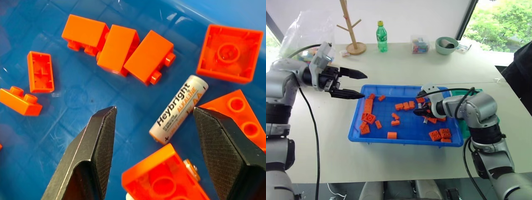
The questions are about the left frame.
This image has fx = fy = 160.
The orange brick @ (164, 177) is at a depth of 94 mm.
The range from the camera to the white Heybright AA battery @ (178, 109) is 117 mm.
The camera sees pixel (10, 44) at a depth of 180 mm.
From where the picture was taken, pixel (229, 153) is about 65 mm away.
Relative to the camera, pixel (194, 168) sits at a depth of 113 mm.
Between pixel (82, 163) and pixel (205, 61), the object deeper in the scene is pixel (205, 61).
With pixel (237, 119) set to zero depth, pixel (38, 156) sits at 51 mm.
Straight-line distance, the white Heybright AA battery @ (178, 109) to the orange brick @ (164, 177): 47 mm.
